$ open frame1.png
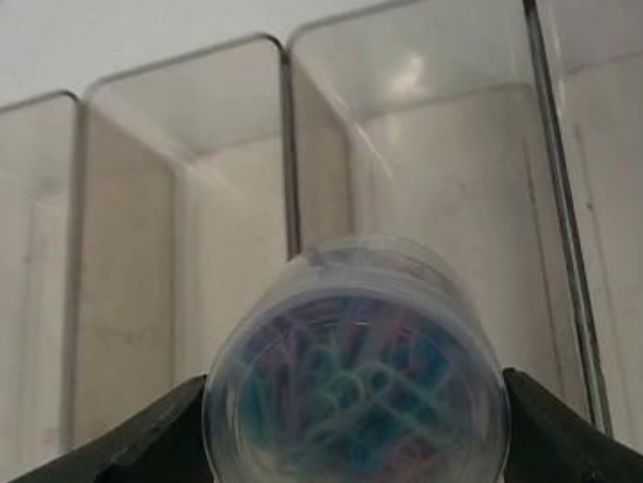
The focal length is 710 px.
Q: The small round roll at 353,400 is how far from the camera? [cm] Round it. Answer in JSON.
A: {"estimate_cm": 13}
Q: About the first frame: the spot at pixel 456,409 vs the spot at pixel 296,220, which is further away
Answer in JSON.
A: {"estimate": "spot at pixel 296,220"}
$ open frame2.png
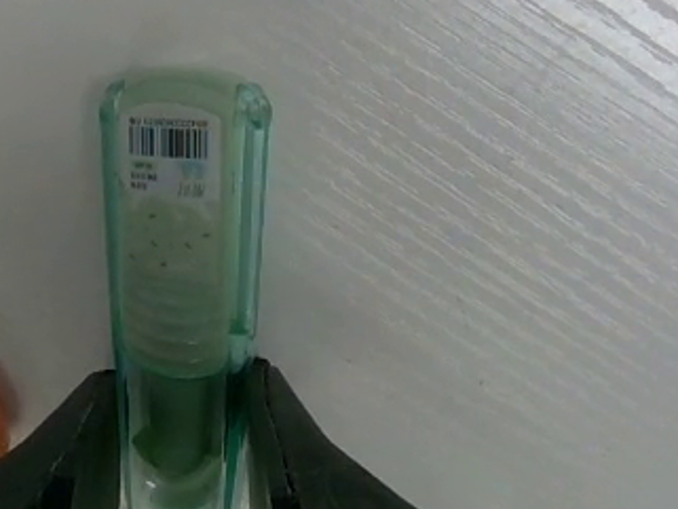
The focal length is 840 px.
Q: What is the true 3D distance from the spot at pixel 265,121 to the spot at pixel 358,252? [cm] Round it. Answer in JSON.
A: {"estimate_cm": 3}
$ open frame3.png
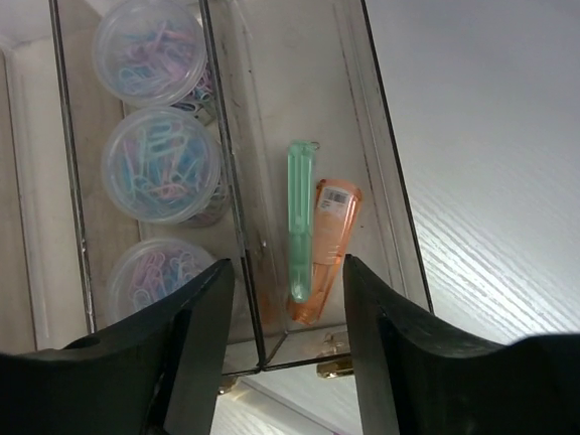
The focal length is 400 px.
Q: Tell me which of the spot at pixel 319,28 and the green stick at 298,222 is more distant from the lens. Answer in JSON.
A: {"estimate": "spot at pixel 319,28"}
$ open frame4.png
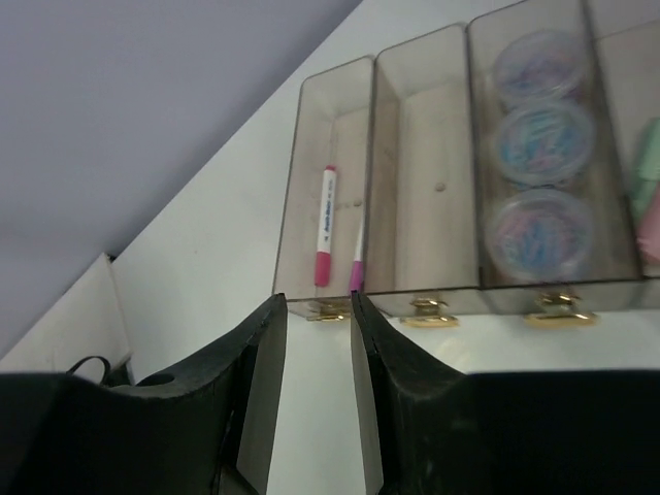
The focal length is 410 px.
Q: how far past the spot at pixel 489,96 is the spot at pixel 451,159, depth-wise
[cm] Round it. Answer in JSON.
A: {"estimate_cm": 5}
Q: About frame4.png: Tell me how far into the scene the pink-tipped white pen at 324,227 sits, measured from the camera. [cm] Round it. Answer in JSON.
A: {"estimate_cm": 37}
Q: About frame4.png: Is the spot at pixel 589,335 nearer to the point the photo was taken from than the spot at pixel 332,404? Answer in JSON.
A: {"estimate": true}
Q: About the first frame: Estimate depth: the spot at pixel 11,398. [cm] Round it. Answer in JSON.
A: {"estimate_cm": 31}
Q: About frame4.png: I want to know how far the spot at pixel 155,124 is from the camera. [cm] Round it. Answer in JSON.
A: {"estimate_cm": 49}
